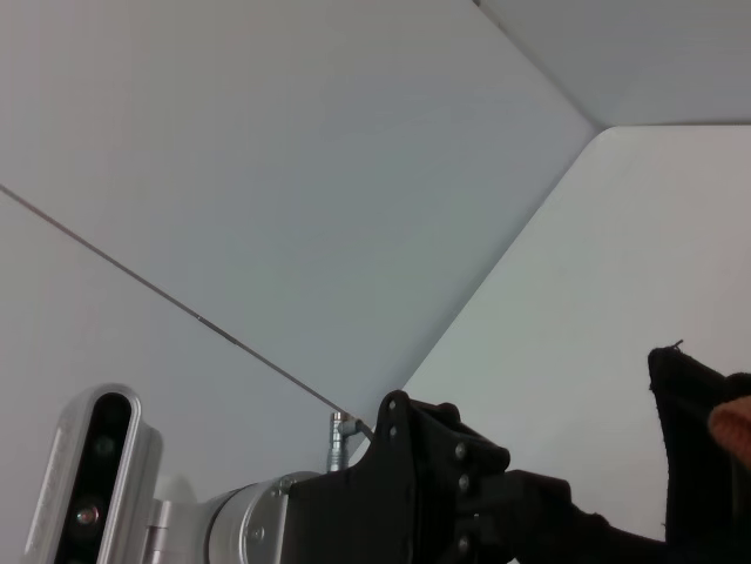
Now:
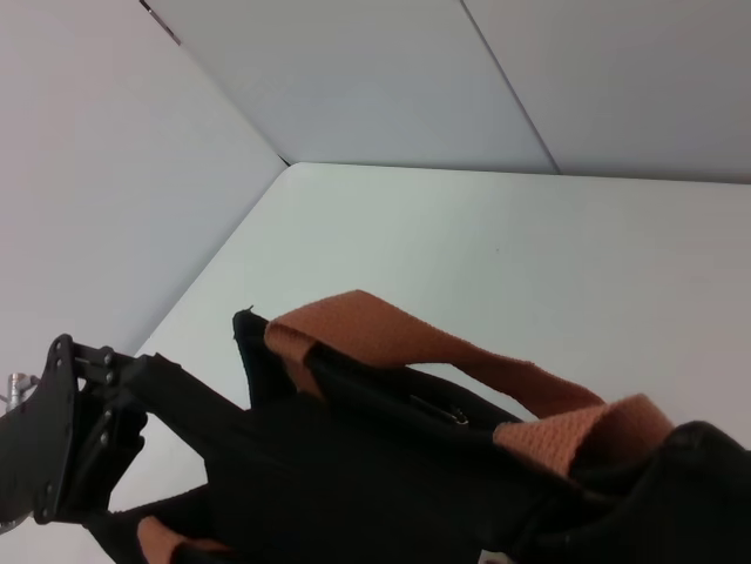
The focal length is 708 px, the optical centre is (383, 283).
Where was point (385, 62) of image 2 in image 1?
out of view
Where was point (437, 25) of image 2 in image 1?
out of view
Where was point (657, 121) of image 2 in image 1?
out of view
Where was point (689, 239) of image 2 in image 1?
out of view
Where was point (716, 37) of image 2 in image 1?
out of view
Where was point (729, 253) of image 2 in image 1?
out of view
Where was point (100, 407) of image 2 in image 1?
[445, 501]
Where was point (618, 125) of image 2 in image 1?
out of view
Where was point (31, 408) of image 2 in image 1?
[356, 474]
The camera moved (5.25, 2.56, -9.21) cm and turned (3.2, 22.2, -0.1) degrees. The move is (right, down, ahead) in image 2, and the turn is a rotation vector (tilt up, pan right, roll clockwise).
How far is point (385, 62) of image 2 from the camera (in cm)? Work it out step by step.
Match in image 1: out of view, so can't triangulate
Depth ≈ 56.7 cm
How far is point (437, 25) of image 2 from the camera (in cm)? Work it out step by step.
Match in image 1: out of view, so can't triangulate
Depth ≈ 49.1 cm
